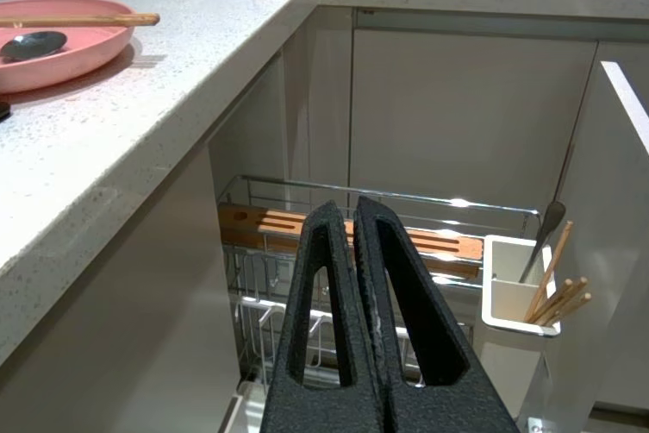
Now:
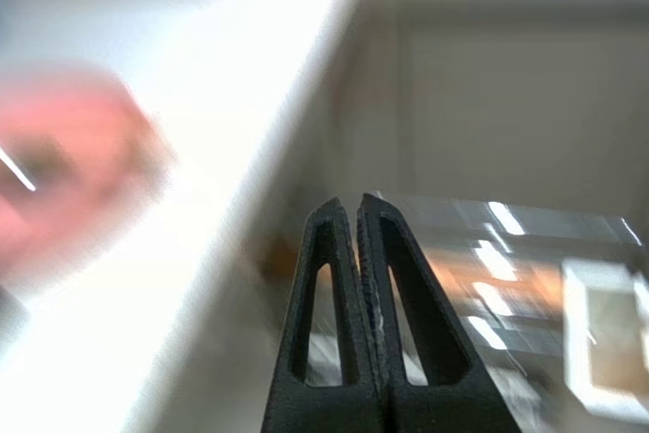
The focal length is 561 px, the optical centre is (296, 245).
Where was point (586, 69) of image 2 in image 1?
[501, 83]
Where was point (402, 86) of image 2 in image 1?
[351, 94]
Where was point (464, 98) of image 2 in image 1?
[403, 107]
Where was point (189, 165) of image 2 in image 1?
[169, 55]
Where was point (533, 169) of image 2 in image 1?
[462, 175]
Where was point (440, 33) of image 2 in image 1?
[383, 46]
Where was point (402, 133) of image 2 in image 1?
[350, 138]
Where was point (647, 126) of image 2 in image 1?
[553, 136]
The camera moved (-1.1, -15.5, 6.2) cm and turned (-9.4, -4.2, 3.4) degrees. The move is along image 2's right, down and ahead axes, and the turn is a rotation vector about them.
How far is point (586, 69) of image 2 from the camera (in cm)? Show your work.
Match in image 1: (501, 83)
Lens distortion: small
Without the rotation = (501, 83) rotated by (9.4, 4.2, -3.4) degrees = (551, -44)
Disparity in y = -44 − 69 = -113 px
Pixels from centre = -44 − 245 = -289 px
Depth = (focal length × move down − pixels from centre × move ahead) ÷ disparity = (561 × (-15.5) − (-289) × 6.2) ÷ (-113) = (-8695.5 − (-1791.8)) ÷ (-113) = -6903.7 ÷ (-113) = 61.1 cm
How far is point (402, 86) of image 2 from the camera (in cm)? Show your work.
Match in image 1: (351, 94)
Lens distortion: small
Without the rotation = (351, 94) rotated by (9.4, 4.2, -3.4) degrees = (385, -17)
Disparity in y = -17 − 86 = -103 px
Pixels from centre = -17 − 245 = -262 px
Depth = (focal length × move down − pixels from centre × move ahead) ÷ disparity = (561 × (-15.5) − (-262) × 6.2) ÷ (-103) = (-8695.5 − (-1624.4)) ÷ (-103) = -7071.1 ÷ (-103) = 68.7 cm
